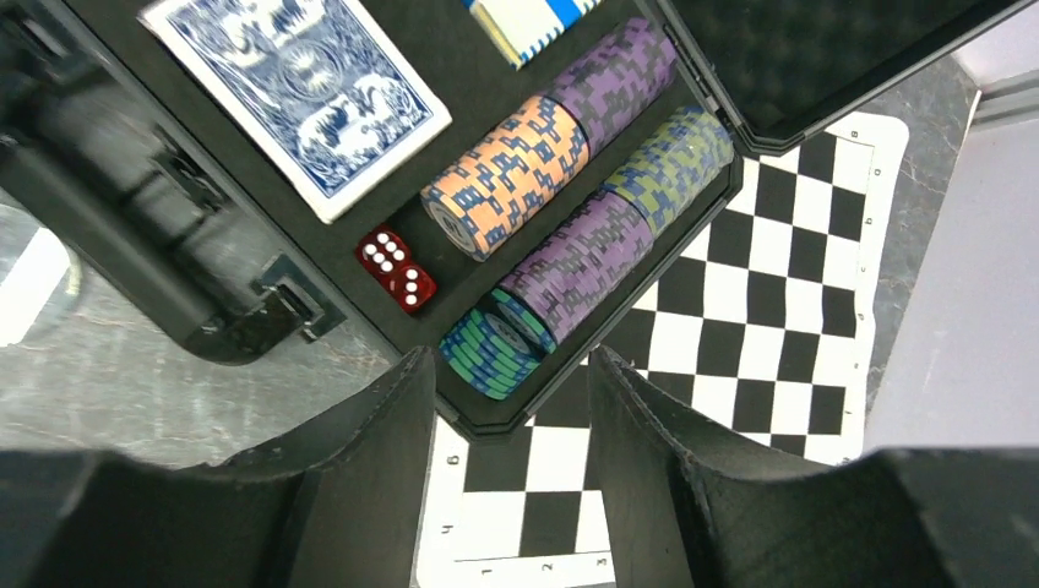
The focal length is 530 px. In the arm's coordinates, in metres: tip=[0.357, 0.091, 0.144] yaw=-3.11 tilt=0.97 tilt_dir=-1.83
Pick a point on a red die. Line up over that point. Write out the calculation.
Red die: at (409, 284)
Where the gripper would land: (412, 332)
Error right in the image ≈ -0.011 m
Error up in the image ≈ 0.022 m
Image right, in the arm's axes = (cos(yaw), sin(yaw)) = (cos(-3.11), sin(-3.11)) = (-1.000, -0.032)
Image up, in the arm's axes = (-sin(yaw), cos(yaw)) = (0.032, -1.000)
Move = error right · image right + error up · image up = -0.011 · (-1.000, -0.032) + 0.022 · (0.032, -1.000) = (0.012, -0.022) m
Goal = tip + move = (0.357, 0.091) + (0.012, -0.022) = (0.369, 0.069) m
Distance to move = √(0.012² + (-0.022)²) = 0.025 m
Lined up before the move (within 0.02 m)? 0.025 ≥ 0.02, so no
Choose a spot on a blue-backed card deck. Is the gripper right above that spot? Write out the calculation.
Blue-backed card deck: at (300, 67)
Where the gripper would land: (412, 332)
Error right in the image ≈ -0.056 m
Error up in the image ≈ 0.102 m
Image right, in the arm's axes = (cos(yaw), sin(yaw)) = (cos(-3.11), sin(-3.11)) = (-1.000, -0.032)
Image up, in the arm's axes = (-sin(yaw), cos(yaw)) = (0.032, -1.000)
Move = error right · image right + error up · image up = -0.056 · (-1.000, -0.032) + 0.102 · (0.032, -1.000) = (0.059, -0.100) m
Goal = tip + move = (0.357, 0.091) + (0.059, -0.100) = (0.416, -0.009) m
Distance to move = √(0.059² + (-0.100)²) = 0.116 m
Lined up (within 0.02 m)? 0.116 ≥ 0.02, so no
